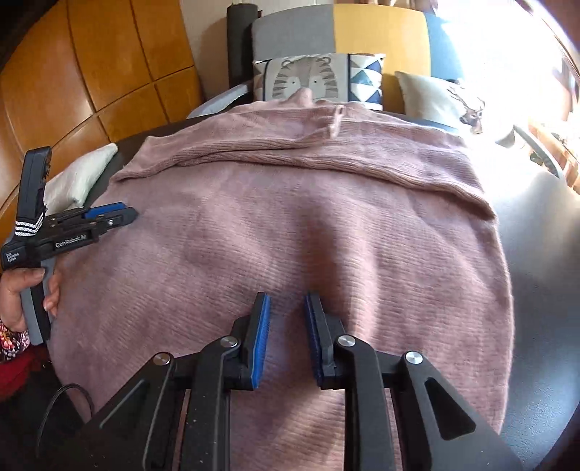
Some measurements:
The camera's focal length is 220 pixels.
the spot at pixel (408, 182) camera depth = 7 in.
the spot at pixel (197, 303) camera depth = 5 in.
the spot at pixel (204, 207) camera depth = 7 in.
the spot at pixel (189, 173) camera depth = 9 in.
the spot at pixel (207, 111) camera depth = 24 in.
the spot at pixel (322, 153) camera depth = 8 in.
